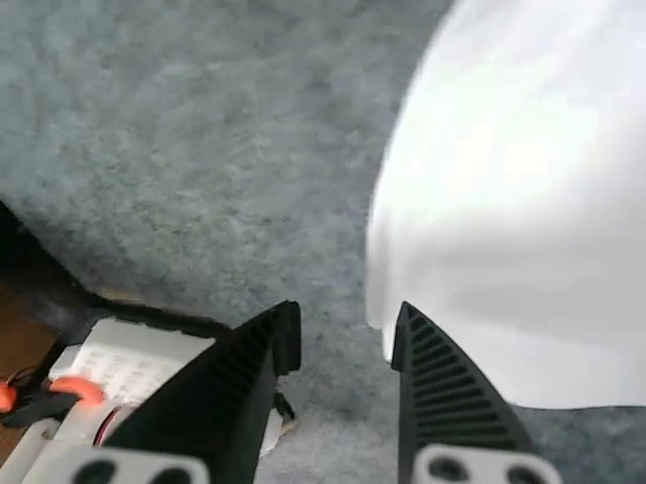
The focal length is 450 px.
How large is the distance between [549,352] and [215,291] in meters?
0.128

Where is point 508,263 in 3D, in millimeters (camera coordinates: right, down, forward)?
(55, 7, 144)

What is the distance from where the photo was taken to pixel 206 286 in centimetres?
17.8

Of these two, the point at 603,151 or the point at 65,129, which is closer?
the point at 603,151

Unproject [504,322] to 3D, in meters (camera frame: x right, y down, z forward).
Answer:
(0.060, 0.028, 0.161)

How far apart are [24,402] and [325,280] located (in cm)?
15.3

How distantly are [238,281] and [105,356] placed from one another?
7.2 centimetres

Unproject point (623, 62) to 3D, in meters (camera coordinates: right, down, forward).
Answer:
(0.065, -0.040, 0.101)

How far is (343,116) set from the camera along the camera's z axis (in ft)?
0.400

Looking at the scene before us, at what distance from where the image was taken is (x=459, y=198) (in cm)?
13.2

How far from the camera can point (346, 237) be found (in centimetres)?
14.9

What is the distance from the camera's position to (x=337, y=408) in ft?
0.718

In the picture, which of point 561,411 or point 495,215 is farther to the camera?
point 561,411

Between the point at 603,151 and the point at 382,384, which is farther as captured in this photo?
the point at 382,384

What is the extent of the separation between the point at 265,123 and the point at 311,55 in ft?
0.077

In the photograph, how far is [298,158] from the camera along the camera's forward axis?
133 millimetres

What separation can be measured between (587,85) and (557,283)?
6.5 centimetres

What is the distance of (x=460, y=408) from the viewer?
0.292 ft

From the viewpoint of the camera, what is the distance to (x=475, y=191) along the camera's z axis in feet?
0.424

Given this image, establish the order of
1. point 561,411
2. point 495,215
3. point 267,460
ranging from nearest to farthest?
point 495,215
point 561,411
point 267,460

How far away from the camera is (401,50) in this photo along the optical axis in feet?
0.355

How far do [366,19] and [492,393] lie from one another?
86mm

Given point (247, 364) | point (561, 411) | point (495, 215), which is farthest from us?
point (561, 411)
